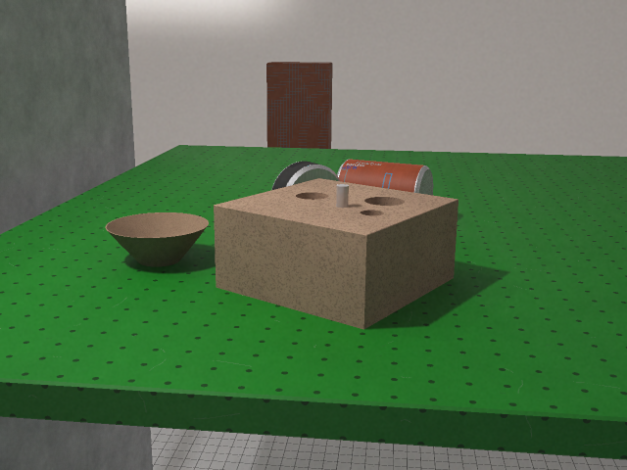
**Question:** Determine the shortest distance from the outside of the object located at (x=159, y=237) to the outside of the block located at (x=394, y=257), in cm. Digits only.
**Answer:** 5.2

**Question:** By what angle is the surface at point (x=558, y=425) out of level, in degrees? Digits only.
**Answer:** 90

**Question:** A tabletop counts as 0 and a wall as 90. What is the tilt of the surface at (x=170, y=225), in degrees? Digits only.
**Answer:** 52

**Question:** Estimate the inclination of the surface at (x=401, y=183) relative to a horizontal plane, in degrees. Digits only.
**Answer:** 59

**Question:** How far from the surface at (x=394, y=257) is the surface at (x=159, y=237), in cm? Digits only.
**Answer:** 29.5

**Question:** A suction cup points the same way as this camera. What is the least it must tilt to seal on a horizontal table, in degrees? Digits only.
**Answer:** 74

